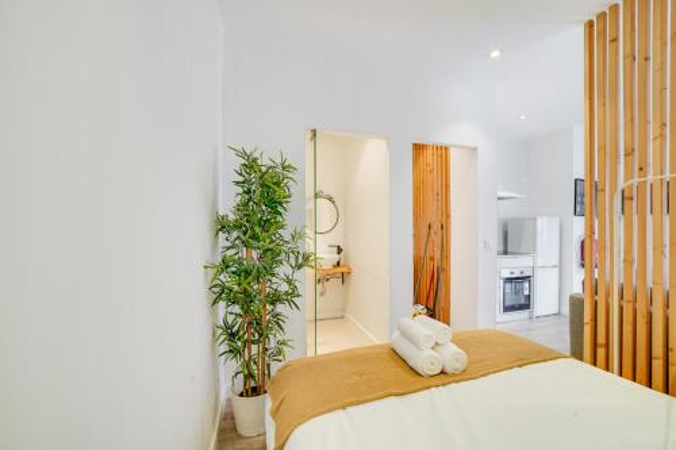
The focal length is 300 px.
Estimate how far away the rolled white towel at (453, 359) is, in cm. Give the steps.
Opposite edges: (446, 342), (459, 373)
Physical size ≈ 16.0 cm
Apparent size = sqrt((459 - 446)^2 + (373 - 342)^2) = 34 px
Distance from the camera = focal length * physical size / apparent size = 300 * 16.0 / 34 = 141.2 cm
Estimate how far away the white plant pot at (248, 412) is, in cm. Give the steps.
Opposite edges: (248, 396), (248, 437)
Physical size ≈ 25.8 cm
Apparent size = 437 - 396 = 41 px
Distance from the camera = focal length * physical size / apparent size = 300 * 25.8 / 41 = 188.8 cm
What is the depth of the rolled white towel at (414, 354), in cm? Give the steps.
Opposite edges: (390, 342), (442, 370)
Physical size ≈ 28.3 cm
Apparent size = sqrt((442 - 390)^2 + (370 - 342)^2) = 59 px
Distance from the camera = focal length * physical size / apparent size = 300 * 28.3 / 59 = 143.9 cm
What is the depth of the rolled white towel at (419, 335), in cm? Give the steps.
Opposite edges: (399, 321), (434, 345)
Physical size ≈ 21.9 cm
Apparent size = sqrt((434 - 399)^2 + (345 - 321)^2) = 42 px
Distance from the camera = focal length * physical size / apparent size = 300 * 21.9 / 42 = 156.4 cm
